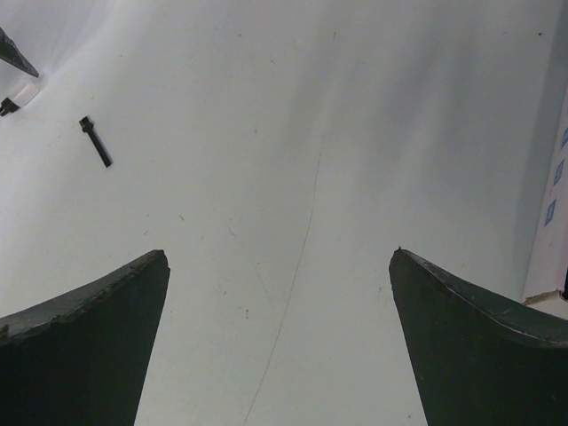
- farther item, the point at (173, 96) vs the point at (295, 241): The point at (173, 96)
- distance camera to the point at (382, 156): 32 cm
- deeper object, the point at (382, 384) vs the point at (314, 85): The point at (314, 85)
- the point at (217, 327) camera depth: 31 cm
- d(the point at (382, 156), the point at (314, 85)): 10 cm
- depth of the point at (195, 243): 34 cm
